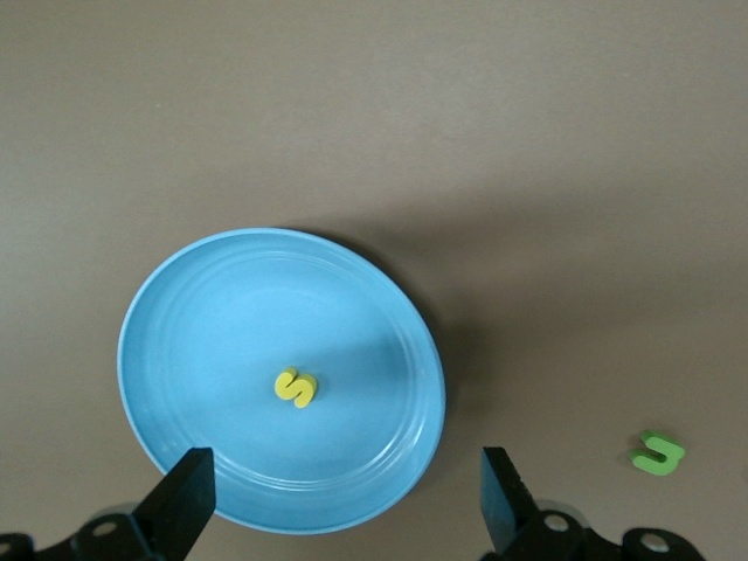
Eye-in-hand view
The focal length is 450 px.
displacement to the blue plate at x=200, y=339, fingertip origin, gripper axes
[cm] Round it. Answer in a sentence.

Move 10 cm left, 2 cm up and 12 cm forward.

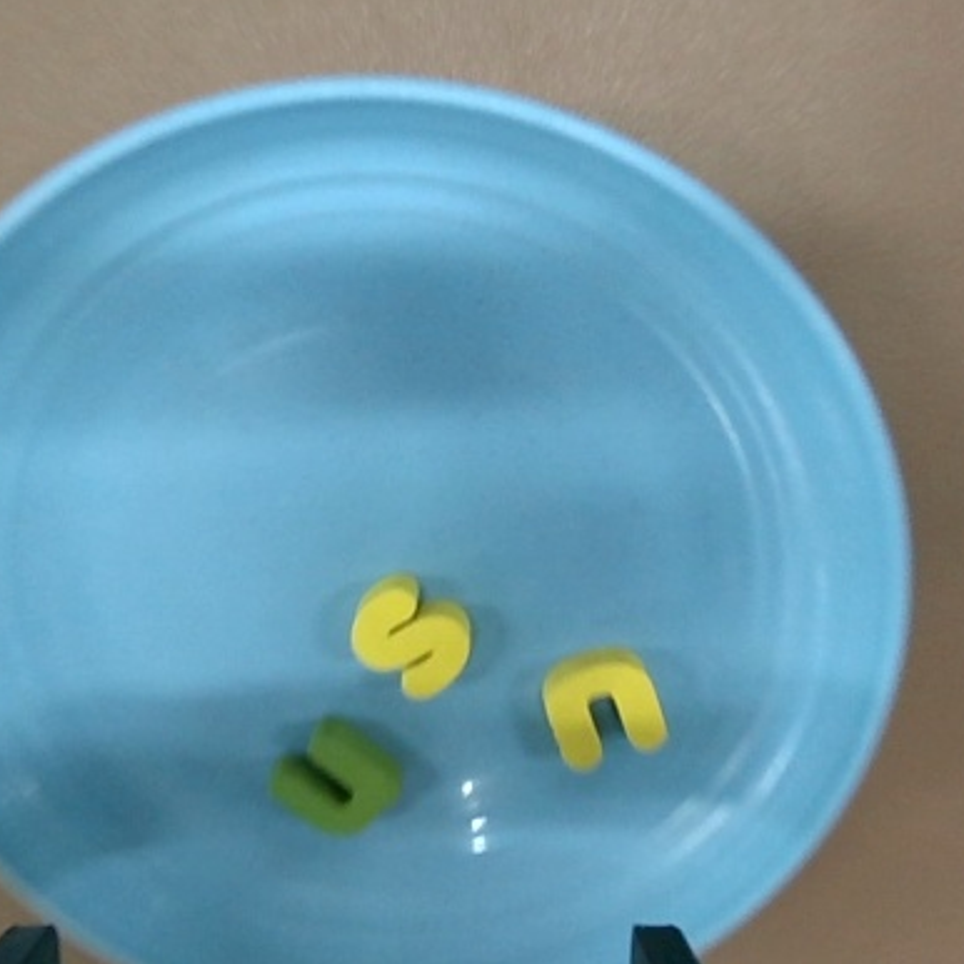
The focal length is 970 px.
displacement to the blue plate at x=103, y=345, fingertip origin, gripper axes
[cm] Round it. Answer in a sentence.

Move 5 cm left, 10 cm up and 3 cm forward.

